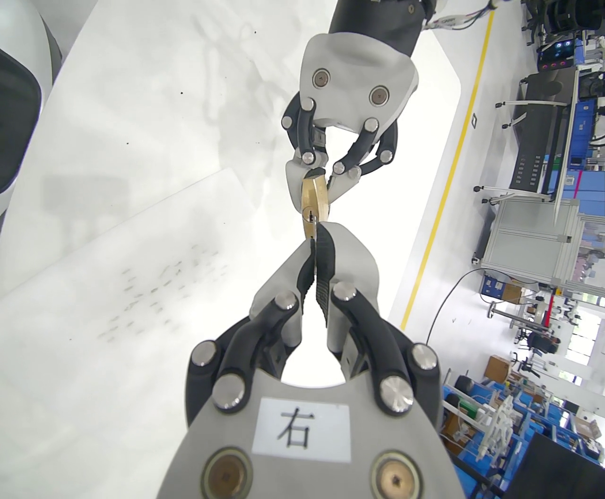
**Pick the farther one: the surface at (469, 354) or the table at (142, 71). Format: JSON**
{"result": "surface at (469, 354)"}

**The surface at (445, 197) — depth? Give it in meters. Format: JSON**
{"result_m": 2.076}

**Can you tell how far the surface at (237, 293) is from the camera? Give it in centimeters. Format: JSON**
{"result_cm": 29.7}

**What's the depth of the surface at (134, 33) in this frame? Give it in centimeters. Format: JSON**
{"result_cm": 19.2}

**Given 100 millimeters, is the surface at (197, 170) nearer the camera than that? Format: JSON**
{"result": false}

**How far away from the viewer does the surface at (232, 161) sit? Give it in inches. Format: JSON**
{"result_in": 10.5}

